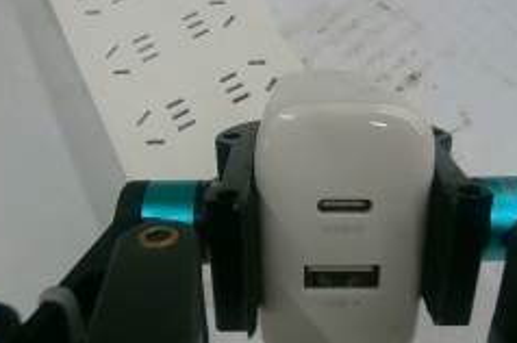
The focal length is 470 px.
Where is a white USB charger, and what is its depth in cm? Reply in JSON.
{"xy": [342, 220], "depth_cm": 9.1}
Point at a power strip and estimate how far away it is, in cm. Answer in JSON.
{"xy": [168, 46], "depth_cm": 21.3}
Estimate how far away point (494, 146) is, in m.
0.212
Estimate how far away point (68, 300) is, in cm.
7.1
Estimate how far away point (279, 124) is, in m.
0.087
